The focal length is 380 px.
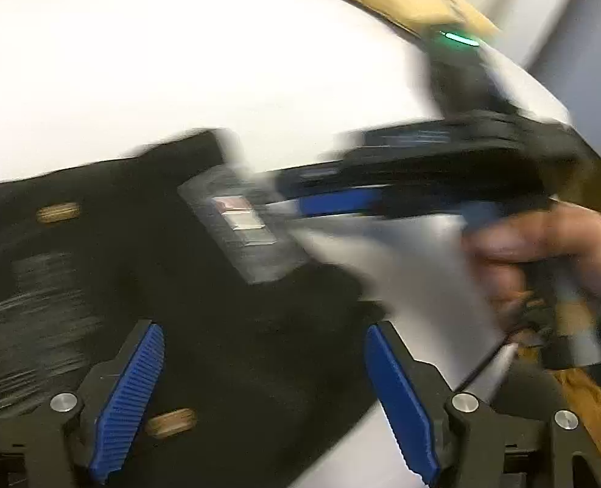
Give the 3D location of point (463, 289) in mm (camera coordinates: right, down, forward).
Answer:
(139, 39, 298)

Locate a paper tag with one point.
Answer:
(244,227)

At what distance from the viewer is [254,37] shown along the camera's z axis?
0.508m

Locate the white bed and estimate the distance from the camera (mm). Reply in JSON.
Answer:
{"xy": [92, 69], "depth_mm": 349}

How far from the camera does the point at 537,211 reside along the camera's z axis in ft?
0.558

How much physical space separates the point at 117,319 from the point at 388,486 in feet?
0.618

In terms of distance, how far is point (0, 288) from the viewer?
0.168 meters

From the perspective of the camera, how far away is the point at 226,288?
22.6 cm

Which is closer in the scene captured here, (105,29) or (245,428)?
(245,428)

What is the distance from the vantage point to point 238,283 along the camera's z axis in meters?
0.231

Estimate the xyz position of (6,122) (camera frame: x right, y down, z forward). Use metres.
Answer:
(-0.279, -0.118, 0.263)

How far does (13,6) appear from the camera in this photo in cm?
41.9

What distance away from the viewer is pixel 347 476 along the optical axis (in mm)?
186

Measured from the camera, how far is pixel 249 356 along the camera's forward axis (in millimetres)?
204

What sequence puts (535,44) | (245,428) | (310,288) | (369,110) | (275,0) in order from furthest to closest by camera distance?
(535,44) > (275,0) > (369,110) > (310,288) > (245,428)

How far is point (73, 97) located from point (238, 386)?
0.325 meters

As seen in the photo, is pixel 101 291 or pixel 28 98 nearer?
pixel 101 291

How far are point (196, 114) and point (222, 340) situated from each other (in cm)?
23.9

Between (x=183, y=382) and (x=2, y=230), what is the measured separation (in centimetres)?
15.8
